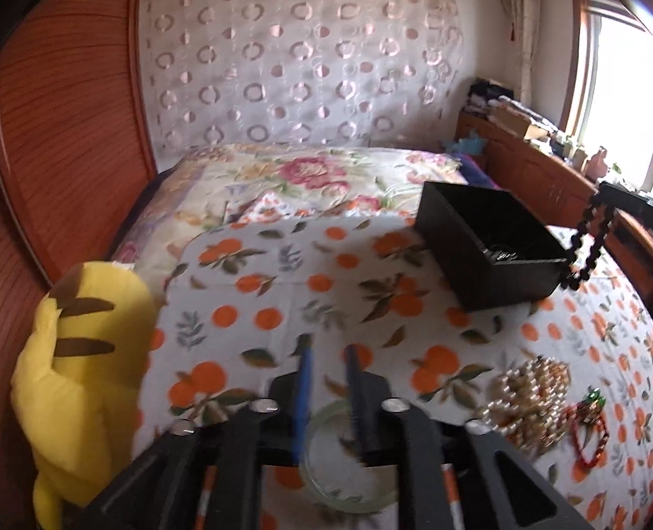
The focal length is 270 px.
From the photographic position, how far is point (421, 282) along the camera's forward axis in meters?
0.23

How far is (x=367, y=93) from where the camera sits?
1.69 meters

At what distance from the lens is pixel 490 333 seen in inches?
7.44

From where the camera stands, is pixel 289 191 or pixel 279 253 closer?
pixel 279 253

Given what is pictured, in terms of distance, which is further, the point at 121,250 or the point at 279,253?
the point at 121,250

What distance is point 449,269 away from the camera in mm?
227

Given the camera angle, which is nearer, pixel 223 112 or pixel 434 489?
pixel 434 489

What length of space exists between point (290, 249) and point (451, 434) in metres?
0.22

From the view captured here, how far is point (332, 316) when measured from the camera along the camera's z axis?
0.657 feet

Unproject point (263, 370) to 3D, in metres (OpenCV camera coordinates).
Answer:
(-0.042, 0.069, 0.165)

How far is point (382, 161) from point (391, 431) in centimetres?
122.7

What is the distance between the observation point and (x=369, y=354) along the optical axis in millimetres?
177

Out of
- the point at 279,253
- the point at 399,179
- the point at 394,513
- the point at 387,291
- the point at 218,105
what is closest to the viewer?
the point at 394,513

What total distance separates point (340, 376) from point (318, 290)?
76mm

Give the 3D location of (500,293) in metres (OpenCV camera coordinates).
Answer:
(0.146, 0.021, 0.193)

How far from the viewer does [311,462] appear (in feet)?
0.40

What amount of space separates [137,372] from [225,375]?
24.4 cm

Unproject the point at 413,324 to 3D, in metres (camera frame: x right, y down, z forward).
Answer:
(0.067, 0.044, 0.196)

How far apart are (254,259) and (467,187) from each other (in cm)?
23.5

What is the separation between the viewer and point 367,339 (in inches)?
7.31

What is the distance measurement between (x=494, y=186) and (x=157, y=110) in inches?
86.78

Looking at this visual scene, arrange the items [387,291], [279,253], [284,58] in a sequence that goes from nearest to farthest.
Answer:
[387,291] → [279,253] → [284,58]

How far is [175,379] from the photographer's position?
0.15m
